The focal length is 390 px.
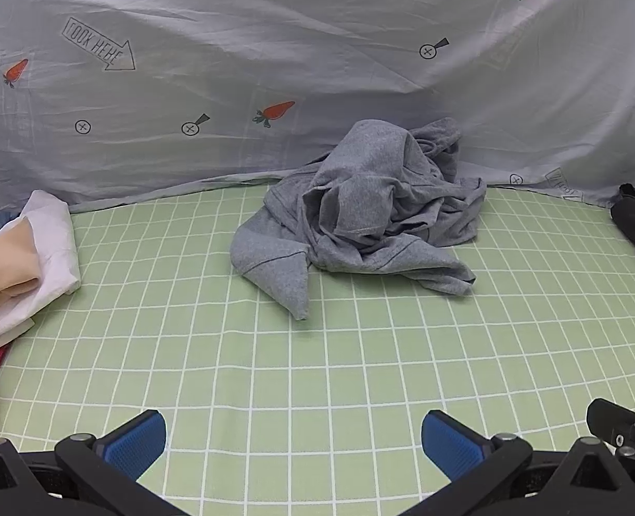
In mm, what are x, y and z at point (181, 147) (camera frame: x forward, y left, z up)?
(615, 225, 193)

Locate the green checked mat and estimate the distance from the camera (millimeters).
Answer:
[294, 359], 395 millimeters

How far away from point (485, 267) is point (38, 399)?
0.598m

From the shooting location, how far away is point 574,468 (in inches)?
2.57

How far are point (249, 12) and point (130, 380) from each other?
522 millimetres

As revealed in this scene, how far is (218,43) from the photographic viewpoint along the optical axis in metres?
0.507

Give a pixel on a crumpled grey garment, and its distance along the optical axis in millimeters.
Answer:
[367,214], 459 millimeters

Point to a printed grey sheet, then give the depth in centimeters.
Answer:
(294,46), 53.3 centimeters

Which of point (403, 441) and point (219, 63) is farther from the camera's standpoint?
point (219, 63)

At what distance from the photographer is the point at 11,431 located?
0.307 metres

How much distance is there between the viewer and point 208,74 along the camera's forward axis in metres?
0.536

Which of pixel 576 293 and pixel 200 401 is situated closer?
pixel 200 401

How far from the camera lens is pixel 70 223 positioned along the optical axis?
56.3 cm

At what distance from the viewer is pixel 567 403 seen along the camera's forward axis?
0.344m

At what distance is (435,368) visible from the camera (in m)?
0.385

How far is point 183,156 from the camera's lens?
0.627 metres

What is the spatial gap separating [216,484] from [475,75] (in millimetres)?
685

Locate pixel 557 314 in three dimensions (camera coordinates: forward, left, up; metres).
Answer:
(0.441, -0.318, -0.062)

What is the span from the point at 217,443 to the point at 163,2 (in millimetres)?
585

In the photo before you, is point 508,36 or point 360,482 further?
point 508,36
